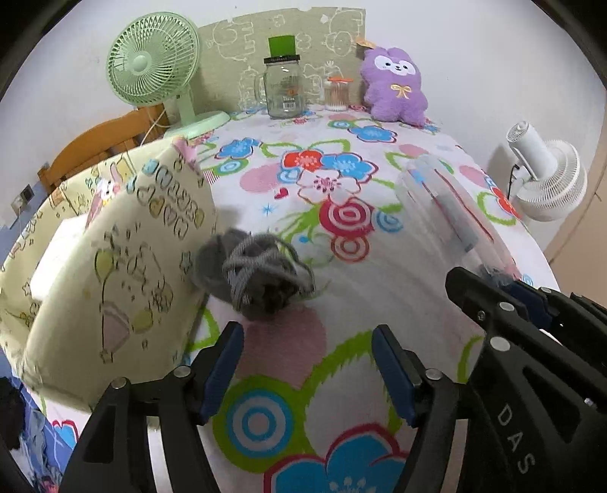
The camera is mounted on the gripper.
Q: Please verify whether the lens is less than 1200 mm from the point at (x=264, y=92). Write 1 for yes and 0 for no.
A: 1
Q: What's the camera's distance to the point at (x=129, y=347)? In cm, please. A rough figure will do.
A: 8
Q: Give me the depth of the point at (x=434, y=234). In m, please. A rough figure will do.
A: 0.13
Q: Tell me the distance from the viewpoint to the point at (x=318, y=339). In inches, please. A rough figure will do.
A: 5
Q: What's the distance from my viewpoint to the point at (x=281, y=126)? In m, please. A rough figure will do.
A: 0.38
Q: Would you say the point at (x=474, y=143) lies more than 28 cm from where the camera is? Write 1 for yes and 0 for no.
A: 1
